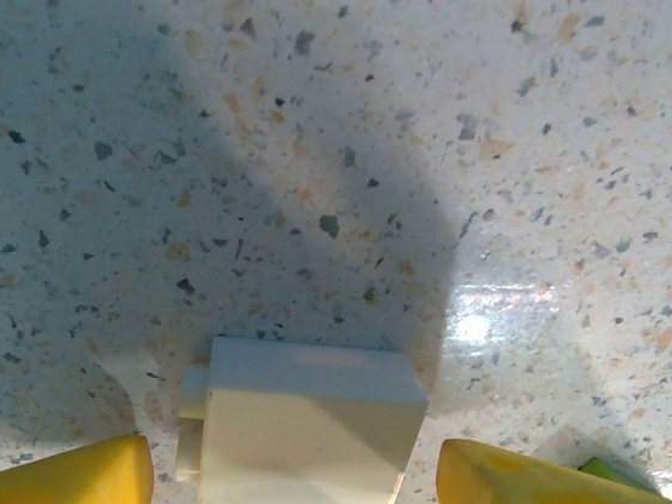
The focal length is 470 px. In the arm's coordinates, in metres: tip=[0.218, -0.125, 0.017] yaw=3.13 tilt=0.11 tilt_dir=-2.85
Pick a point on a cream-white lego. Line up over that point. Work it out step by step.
Cream-white lego: pixel (311, 424)
Going straight down, the gripper lands at: (293, 463)
Offset right in the image ≈ 0.003 m
Offset up in the image ≈ 0.014 m
Image right, in the arm's axes = (cos(yaw), sin(yaw)) = (cos(3.13), sin(3.13)) = (-1.000, 0.012)
Image up, in the arm's axes = (-sin(yaw), cos(yaw)) = (-0.012, -1.000)
Move = offset right * image right + offset up * image up = 0.003 * (-1.000, 0.012) + 0.014 * (-0.012, -1.000) = (-0.003, -0.014) m
Goal = tip + move = (0.218, -0.125) + (-0.003, -0.014) = (0.215, -0.139) m
Distance to move = sqrt((-0.003)^2 + (-0.014)^2) = 0.014 m
Lined up to begin with (within 0.02 m)? 0.014 < 0.02, so yes
